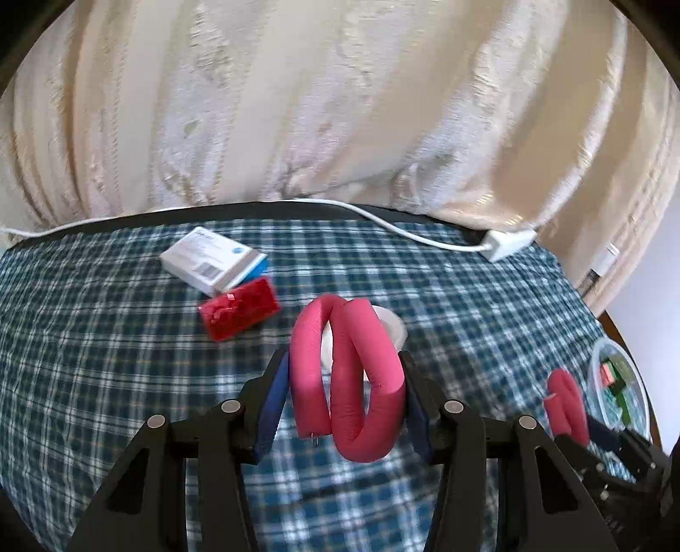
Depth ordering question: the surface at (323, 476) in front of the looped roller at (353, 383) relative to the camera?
nope
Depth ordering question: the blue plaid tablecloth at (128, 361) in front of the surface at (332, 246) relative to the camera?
yep
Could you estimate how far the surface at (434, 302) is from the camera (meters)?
Roughly 0.278 meters from the viewpoint.
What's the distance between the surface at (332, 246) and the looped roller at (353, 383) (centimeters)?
Close to 22.9 centimeters.
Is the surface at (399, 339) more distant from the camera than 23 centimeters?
nope
